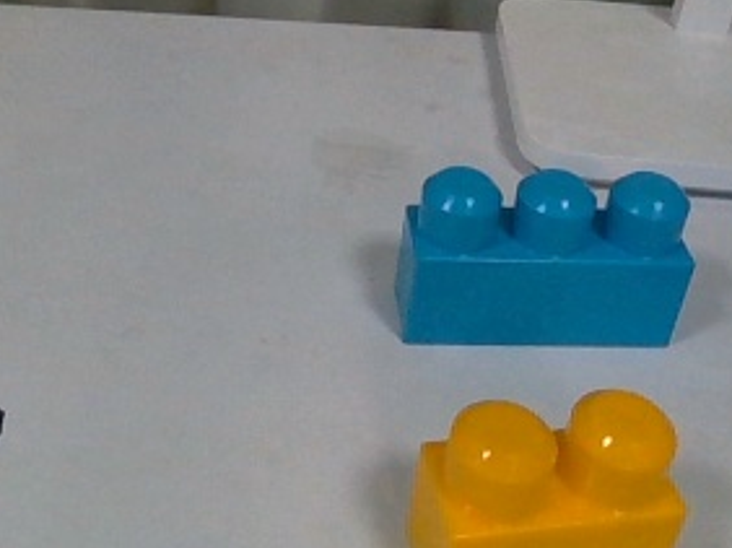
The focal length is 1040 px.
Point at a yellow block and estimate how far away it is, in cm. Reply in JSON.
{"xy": [533, 520], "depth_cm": 25.7}
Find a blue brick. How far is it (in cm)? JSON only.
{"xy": [551, 268], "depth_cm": 35.0}
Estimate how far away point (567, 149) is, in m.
0.455
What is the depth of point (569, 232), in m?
0.347
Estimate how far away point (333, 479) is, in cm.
31.7
